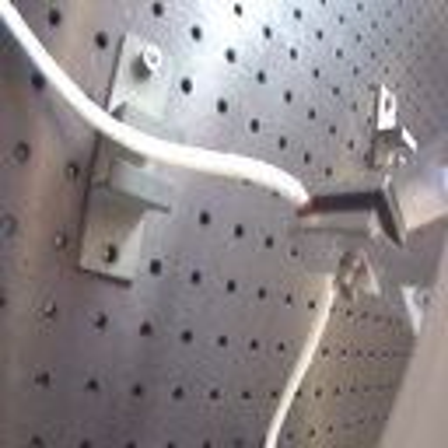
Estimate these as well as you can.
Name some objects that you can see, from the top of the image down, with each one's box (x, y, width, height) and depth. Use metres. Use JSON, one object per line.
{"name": "small metal bracket", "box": [80, 35, 102, 245], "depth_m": 0.143}
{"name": "small metal bracket", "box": [371, 84, 45, 84], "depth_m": 0.304}

